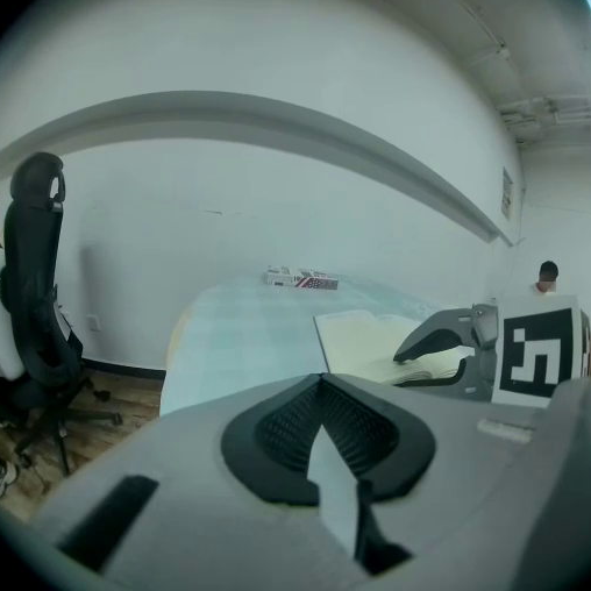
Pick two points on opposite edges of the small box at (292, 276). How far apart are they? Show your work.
Real size ≈ 25.6 cm
Opposite edges: (266, 274), (338, 282)
Size in pixels = √((338 - 266)² + (282 - 274)²) = 72 px
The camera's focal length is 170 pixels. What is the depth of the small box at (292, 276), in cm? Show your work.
Distance = focal length · real size / size in pixels = 170 · 25.6 / 72 = 60.4 cm
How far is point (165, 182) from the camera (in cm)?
58.8
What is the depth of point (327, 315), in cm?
40.6
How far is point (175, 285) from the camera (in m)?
0.731
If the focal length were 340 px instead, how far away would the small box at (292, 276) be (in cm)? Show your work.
Distance = focal length · real size / size in pixels = 340 · 25.6 / 72 = 120.9 cm
